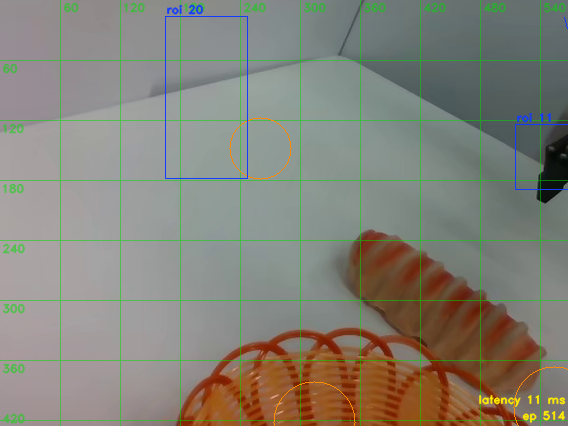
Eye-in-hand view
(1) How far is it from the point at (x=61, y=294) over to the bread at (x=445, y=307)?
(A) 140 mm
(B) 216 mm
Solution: (B)
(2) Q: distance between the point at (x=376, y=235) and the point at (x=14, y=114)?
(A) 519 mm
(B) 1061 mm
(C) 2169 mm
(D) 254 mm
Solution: (D)
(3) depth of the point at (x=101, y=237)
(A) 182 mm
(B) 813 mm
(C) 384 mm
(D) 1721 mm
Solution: (C)
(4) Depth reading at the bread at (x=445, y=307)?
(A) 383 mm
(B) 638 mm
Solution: (A)
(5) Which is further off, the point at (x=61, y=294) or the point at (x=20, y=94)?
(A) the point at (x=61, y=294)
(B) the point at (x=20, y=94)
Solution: (B)
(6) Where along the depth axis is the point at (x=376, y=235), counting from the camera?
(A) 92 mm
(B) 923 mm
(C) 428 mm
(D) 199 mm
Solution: (C)
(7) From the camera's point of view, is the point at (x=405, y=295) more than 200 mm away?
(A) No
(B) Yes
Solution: (B)
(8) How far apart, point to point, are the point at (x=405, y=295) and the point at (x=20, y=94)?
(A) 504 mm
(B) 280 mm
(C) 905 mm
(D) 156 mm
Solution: (B)
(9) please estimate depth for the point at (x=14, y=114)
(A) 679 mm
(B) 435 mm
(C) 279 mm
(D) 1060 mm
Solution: (B)
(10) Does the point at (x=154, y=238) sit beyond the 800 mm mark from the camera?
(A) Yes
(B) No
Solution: (B)
